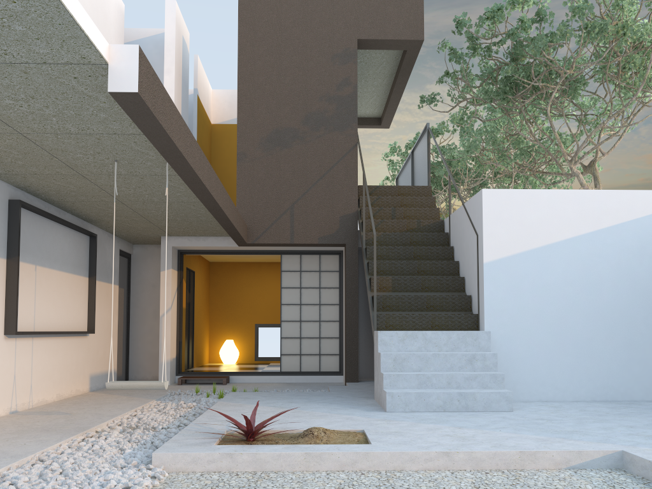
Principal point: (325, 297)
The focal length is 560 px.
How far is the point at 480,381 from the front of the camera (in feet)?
17.5

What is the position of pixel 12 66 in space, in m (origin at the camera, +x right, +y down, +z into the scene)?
(-1.65, -1.22, 2.96)

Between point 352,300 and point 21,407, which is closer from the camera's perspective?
point 21,407

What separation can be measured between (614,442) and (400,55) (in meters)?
7.29

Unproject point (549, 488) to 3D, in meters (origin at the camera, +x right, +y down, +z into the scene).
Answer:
(1.20, 1.03, 3.02)

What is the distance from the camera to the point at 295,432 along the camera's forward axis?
418 cm

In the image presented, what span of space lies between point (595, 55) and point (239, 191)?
5.93m

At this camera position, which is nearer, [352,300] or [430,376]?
[430,376]

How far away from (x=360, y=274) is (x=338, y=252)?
0.55 metres

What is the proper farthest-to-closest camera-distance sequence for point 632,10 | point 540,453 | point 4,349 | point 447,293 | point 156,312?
1. point 156,312
2. point 632,10
3. point 447,293
4. point 4,349
5. point 540,453

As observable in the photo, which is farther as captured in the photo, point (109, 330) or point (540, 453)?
point (109, 330)

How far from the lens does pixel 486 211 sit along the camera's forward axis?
5984mm

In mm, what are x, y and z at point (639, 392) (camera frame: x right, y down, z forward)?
(3300, 999, 5916)

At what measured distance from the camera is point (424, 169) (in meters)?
9.06

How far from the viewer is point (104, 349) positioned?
7844 mm

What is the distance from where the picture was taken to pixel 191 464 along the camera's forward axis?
133 inches

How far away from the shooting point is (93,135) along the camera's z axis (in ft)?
13.2

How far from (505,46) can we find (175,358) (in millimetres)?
17280

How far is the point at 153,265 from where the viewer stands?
29.9ft

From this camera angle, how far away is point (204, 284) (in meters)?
10.9

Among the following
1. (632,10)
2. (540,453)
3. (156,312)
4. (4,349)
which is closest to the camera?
(540,453)

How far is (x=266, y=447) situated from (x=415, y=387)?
2.14 m

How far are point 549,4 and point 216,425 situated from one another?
2062 cm
